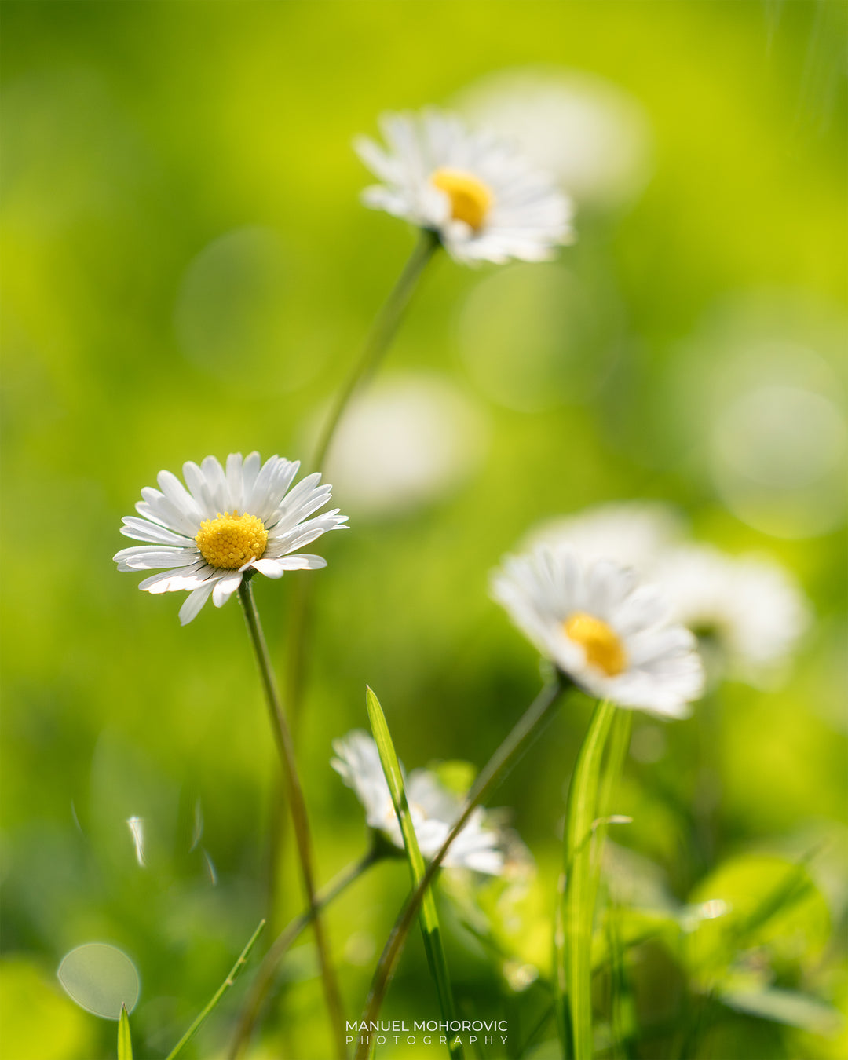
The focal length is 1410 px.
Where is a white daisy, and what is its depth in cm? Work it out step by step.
Pixel: (226, 527)
Edges: (114, 557), (327, 497)
Span in pixels = √((327 - 114)² + (557 - 497)²) = 221 px
Actual span ≈ 2.2 cm
Distance = focal length × actual span / span in pixels = 1410 × 2.2 / 221 = 14.0 cm
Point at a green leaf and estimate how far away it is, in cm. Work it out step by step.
Pixel: (754, 917)
Edges: (686, 941), (820, 893)
Span in pixels = √((820 - 686)² + (941 - 893)²) = 142 px
Actual span ≈ 1.8 cm
Distance = focal length × actual span / span in pixels = 1410 × 1.8 / 142 = 17.9 cm
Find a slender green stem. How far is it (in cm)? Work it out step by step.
Pixel: (319, 459)
Edges: (272, 920), (425, 231)
Span in pixels = √((425 - 272)² + (920 - 231)²) = 706 px
Actual span ≈ 8.8 cm
Distance = focal length × actual span / span in pixels = 1410 × 8.8 / 706 = 17.6 cm
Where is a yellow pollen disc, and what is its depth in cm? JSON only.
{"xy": [231, 539], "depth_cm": 13.8}
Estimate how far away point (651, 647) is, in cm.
15.8
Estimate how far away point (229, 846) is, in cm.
22.8
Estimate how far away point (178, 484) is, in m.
0.143
